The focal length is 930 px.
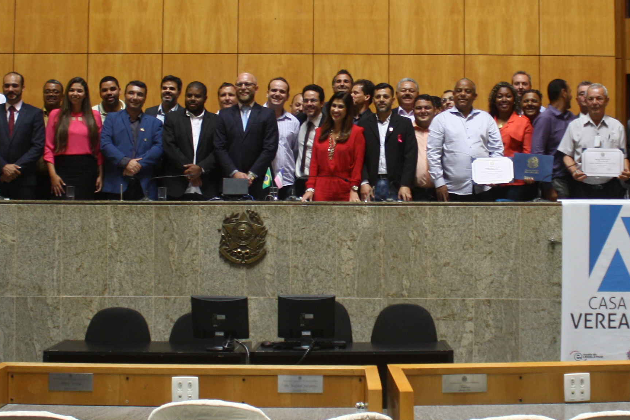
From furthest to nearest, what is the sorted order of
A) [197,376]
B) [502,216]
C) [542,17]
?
[542,17]
[502,216]
[197,376]

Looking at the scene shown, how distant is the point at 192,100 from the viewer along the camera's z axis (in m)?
7.65

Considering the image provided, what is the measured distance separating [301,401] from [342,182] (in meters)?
3.00

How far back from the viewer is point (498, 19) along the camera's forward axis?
34.7 feet

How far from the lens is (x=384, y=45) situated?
35.1ft

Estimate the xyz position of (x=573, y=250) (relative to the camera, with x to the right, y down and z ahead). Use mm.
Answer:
(1760, 269, 6302)

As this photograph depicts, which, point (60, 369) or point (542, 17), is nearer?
point (60, 369)

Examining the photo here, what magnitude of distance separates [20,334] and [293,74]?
4822 mm

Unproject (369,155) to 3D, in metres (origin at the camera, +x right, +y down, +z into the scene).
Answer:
(0.43, -0.43, 7.24)

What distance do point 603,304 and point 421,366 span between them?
91.5 inches

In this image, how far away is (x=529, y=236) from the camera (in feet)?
22.4

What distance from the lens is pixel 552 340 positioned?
685 centimetres

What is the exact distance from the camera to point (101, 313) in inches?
237

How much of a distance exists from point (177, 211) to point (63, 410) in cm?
275

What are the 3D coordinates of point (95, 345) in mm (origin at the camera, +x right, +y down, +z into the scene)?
(-1298, 796, 5724)

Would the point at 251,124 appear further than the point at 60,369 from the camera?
Yes

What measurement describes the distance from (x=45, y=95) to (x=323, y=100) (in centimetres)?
222

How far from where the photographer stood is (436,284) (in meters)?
6.91

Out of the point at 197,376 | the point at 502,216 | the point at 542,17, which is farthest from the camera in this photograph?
the point at 542,17

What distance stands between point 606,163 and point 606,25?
14.8 feet

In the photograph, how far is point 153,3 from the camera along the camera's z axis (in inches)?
424

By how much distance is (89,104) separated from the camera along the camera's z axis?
24.9ft
